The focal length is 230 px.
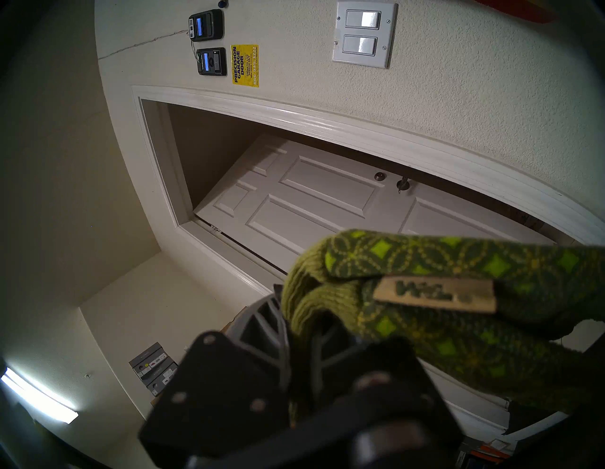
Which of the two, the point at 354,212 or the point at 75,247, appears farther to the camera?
the point at 75,247

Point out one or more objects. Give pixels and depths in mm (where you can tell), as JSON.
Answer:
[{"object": "gloves", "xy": [452, 305]}, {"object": "door", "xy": [327, 196], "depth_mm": 1329}]

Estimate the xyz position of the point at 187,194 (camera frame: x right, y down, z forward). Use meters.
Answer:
(-0.717, -0.247, 1.415)

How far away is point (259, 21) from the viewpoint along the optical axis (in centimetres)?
45.1

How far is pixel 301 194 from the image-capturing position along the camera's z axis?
1.368 metres

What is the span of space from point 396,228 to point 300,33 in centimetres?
96.7

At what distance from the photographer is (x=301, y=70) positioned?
0.468 meters

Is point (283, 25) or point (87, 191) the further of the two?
point (87, 191)

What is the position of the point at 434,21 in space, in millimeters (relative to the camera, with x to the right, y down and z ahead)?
(212, -338, 285)

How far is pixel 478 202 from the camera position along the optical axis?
3.687 feet

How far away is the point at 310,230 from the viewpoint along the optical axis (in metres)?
1.250

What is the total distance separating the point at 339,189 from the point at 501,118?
1038mm

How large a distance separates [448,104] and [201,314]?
6.023 feet

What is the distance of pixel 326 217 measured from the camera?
126.1cm

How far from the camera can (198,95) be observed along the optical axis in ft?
2.270

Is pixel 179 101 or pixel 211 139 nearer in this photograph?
pixel 179 101

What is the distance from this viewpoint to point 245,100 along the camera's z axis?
0.591 meters

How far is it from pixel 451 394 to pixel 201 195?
1.742 m
